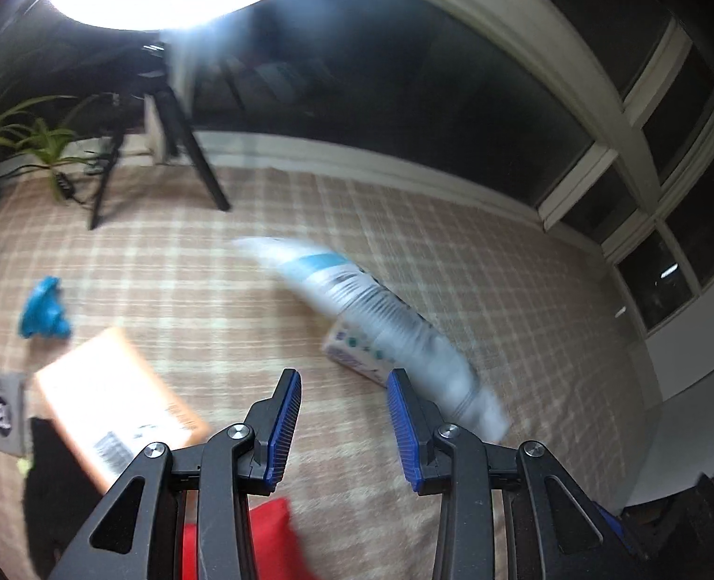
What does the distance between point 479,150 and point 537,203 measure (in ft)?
1.06

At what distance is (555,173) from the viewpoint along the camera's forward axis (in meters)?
0.58

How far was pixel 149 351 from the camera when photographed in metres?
0.19

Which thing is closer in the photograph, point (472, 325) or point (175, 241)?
point (175, 241)

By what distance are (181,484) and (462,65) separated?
1.790 ft

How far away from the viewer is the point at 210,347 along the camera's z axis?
21.5 cm

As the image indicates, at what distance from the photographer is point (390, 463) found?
21.5 cm

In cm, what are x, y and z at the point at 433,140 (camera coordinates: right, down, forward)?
(14.1, -27.3, 46.5)

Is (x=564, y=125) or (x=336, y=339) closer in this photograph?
(x=336, y=339)

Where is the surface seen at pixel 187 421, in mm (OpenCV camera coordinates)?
(-106, 82, 145)

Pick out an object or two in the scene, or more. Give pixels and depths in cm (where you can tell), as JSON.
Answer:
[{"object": "small patterned tissue pack", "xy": [352, 352], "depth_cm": 23.4}, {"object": "plant", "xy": [42, 141]}, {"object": "red cushion", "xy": [267, 544], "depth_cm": 11.9}, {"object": "blue soft toy", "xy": [44, 309]}, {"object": "orange soft pack", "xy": [112, 403], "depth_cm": 11.8}, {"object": "checked blanket", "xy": [211, 281], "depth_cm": 24.8}]

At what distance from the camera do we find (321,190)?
1.264 feet

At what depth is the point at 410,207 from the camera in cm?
44.8

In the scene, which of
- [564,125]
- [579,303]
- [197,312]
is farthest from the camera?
[579,303]

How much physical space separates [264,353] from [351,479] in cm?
12.9

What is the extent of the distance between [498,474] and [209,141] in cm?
46.4

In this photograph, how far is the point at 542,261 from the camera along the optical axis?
0.56 meters

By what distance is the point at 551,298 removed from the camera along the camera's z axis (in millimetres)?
489
